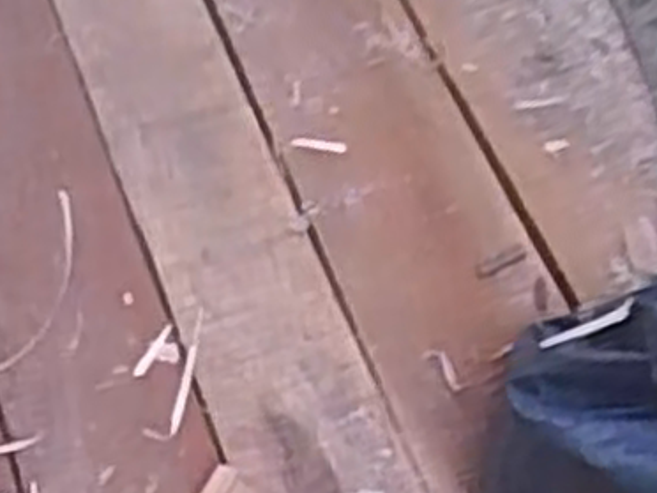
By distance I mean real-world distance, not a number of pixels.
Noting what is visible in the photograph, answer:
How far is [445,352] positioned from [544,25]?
0.187m

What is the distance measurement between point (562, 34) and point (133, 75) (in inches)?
7.92

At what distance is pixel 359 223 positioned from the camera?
57.6cm

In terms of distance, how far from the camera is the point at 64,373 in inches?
20.98

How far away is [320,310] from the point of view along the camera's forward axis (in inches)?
21.72

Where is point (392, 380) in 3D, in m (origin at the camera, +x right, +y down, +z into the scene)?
(0.026, 0.053, 0.535)

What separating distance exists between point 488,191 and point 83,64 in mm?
195

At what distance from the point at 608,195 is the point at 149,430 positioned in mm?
225

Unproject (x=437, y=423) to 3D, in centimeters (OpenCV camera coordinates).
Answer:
(4.2, 6.9, 52.4)

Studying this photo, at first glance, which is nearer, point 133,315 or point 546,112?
point 133,315

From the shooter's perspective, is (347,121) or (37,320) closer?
(37,320)

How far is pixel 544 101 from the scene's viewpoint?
2.032 ft

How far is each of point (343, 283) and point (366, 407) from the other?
57mm

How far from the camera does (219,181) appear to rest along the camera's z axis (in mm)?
587

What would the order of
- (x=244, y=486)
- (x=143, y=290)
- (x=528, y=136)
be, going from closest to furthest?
(x=244, y=486) < (x=143, y=290) < (x=528, y=136)

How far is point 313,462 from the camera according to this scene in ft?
1.675

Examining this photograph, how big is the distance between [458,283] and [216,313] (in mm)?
101

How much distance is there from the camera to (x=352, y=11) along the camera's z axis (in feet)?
2.115

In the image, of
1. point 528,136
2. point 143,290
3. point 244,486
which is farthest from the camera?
point 528,136

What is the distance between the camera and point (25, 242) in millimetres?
565

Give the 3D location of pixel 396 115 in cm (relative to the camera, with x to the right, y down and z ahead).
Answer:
(3.0, -5.9, 61.2)

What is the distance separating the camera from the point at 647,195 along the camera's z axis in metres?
0.590

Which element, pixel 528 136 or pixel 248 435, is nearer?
pixel 248 435
